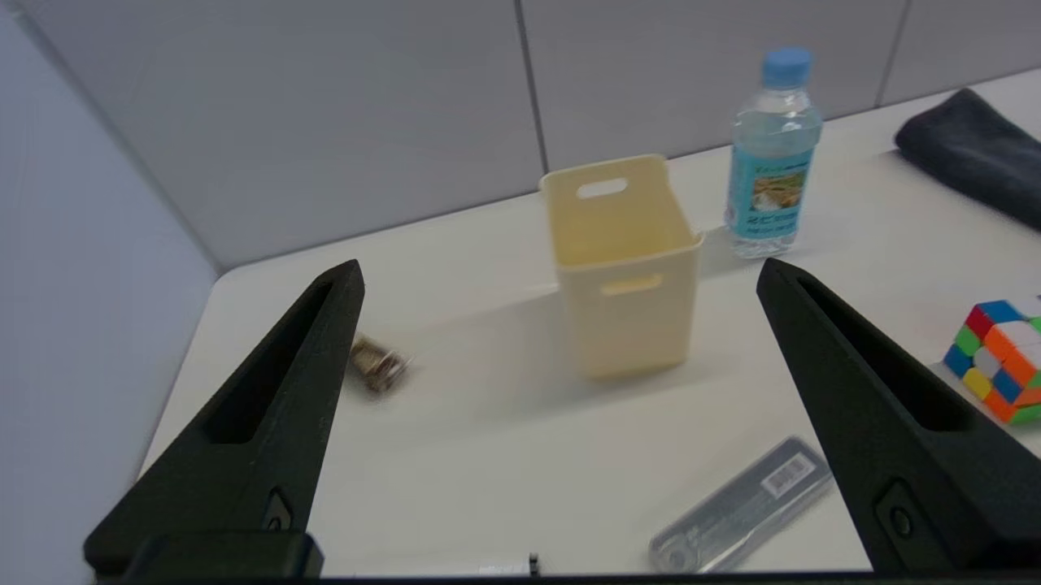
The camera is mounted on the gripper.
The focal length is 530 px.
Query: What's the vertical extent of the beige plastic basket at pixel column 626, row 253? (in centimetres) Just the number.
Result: 12.2
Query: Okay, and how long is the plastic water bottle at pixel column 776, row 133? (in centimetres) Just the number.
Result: 17.5
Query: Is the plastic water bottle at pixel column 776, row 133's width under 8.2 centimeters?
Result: Yes.
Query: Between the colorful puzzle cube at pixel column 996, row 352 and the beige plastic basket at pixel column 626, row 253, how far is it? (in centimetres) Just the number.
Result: 26.3
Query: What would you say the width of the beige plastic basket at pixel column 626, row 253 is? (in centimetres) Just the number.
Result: 8.9
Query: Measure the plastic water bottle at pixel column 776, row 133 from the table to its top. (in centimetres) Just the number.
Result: 17.4
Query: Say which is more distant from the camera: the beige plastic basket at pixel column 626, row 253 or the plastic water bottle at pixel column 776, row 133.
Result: beige plastic basket
